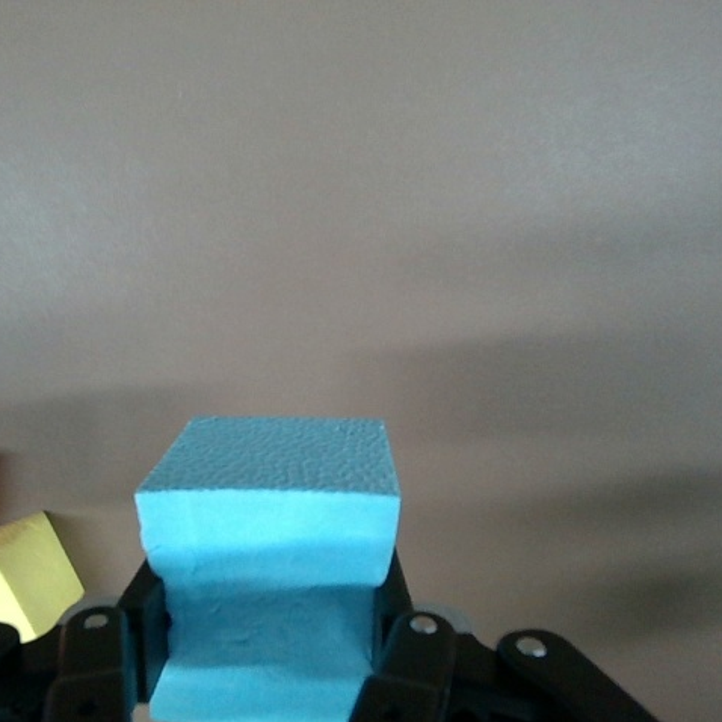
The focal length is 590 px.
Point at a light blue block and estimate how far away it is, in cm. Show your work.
Pixel: (268, 514)
Edge pixels: (156, 571), (385, 571)
Span in pixels = 385 - 156 = 229 px
Physical span ≈ 5.3 cm
Depth = focal length * physical span / span in pixels = 590 * 5.3 / 229 = 13.7 cm
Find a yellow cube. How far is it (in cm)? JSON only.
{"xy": [9, 574], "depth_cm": 33.5}
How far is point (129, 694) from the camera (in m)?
0.090
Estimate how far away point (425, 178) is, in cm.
33.6
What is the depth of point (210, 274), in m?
0.349
